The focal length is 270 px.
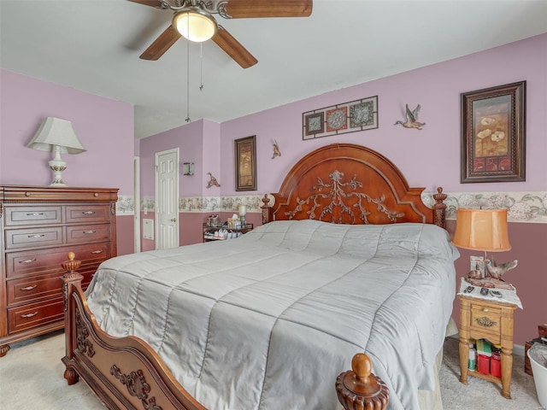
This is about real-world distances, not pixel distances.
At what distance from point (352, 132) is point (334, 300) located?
235 centimetres

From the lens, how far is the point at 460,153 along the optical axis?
2430 mm

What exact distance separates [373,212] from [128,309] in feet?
7.55

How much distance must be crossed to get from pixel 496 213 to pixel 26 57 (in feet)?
13.2

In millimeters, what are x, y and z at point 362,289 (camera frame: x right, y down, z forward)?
(420, 396, 1287)

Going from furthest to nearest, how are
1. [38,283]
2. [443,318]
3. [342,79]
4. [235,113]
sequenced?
[235,113], [342,79], [38,283], [443,318]

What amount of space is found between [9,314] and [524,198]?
4.28 meters

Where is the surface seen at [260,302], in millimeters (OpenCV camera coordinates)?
(-54, 402, 1123)

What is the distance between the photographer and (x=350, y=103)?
3.07 meters

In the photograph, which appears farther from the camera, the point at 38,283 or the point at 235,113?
the point at 235,113

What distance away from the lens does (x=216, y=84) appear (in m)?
3.01

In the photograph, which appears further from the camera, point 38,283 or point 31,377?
point 38,283

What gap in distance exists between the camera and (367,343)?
0.86m

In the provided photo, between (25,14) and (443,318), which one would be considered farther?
(25,14)

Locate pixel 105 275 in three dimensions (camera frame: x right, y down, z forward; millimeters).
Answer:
(-1091, 458, 1778)

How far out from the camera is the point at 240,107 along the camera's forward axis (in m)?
3.74

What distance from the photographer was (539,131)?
2102 mm

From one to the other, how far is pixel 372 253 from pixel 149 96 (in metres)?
3.12

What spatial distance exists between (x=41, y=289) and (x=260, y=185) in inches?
102

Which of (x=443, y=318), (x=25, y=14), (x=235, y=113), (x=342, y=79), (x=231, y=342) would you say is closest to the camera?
(x=231, y=342)

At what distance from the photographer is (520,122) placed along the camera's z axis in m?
2.16

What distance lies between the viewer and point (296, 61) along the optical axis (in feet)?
8.32

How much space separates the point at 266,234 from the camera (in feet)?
9.76
